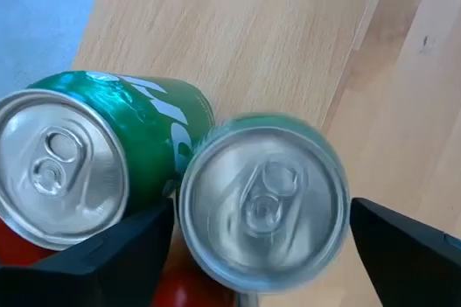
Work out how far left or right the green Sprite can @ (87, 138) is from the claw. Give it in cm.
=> 6 centimetres left
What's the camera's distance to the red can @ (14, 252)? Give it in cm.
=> 11 centimetres
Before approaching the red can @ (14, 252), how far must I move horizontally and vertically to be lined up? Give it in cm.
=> 9 centimetres left, 1 centimetre down
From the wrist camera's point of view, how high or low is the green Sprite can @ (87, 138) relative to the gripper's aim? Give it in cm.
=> 3 centimetres up
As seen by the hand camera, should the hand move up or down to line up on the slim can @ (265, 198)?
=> up
